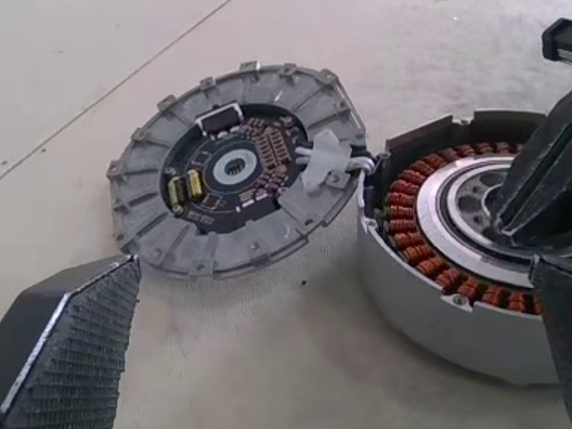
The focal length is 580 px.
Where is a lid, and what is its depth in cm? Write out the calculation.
Pixel: (216, 199)
Edges: (115, 230), (356, 114)
Apparent span = sqrt((356 - 115)**2 + (230 - 114)**2) = 267 px
Real span ~ 8.8 cm
Depth = focal length * real span / apparent span = 580 * 8.8 / 267 = 19.1 cm
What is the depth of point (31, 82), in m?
0.304
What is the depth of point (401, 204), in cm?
17.0
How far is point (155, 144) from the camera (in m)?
0.210
